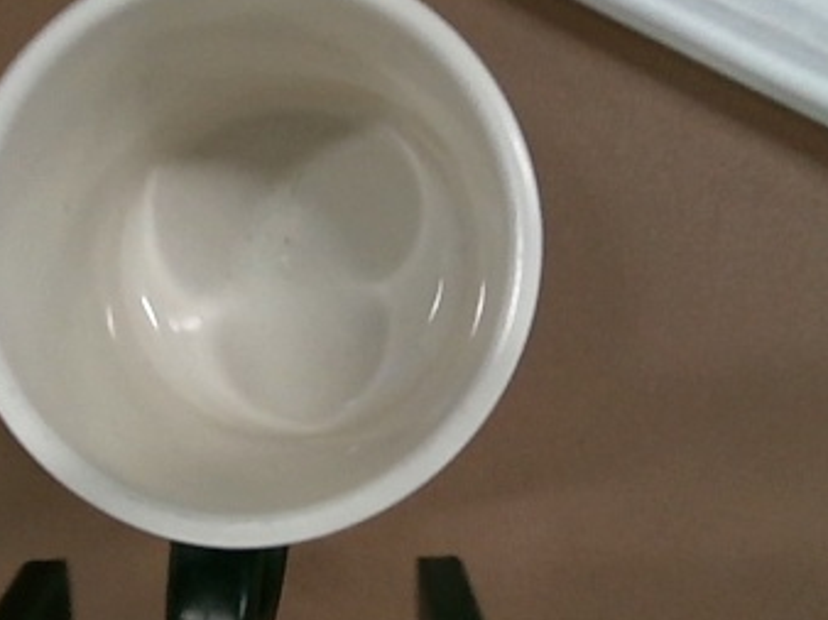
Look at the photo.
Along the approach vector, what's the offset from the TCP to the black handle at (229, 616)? 4.8 centimetres
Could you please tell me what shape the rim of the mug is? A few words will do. Round, like a circle
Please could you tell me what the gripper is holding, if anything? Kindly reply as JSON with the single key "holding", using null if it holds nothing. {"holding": null}
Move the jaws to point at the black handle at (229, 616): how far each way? Left 0.7 centimetres, down 2.9 centimetres
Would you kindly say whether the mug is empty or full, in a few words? It is empty
